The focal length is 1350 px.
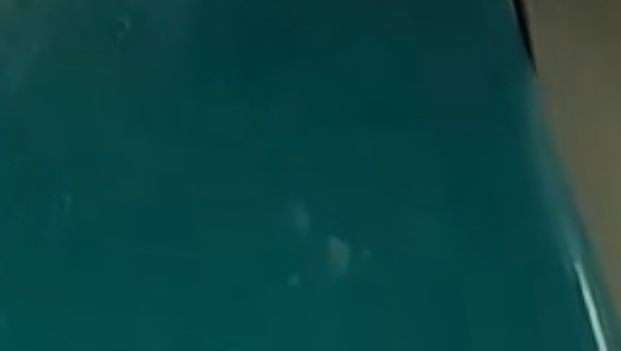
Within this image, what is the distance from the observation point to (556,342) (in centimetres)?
50.0

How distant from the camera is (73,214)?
17.35 inches

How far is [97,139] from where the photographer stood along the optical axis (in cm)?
49.0

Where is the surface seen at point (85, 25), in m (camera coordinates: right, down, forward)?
(-0.096, -0.064, 0.572)

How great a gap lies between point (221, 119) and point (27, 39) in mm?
96

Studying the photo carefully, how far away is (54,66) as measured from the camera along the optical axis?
1.689 feet

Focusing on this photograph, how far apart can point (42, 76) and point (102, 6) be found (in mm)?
96

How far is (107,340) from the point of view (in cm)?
38.7

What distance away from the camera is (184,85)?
0.59m

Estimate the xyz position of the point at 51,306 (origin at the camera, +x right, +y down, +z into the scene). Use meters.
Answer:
(-0.076, 0.039, 0.396)

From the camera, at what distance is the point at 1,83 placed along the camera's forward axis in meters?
0.50

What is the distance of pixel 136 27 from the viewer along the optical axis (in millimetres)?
594

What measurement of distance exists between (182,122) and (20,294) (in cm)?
17.0

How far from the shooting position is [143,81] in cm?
56.6

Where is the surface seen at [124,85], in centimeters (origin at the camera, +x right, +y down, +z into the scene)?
(-7.5, -3.6, 54.3)

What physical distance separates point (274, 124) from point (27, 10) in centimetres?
12.1
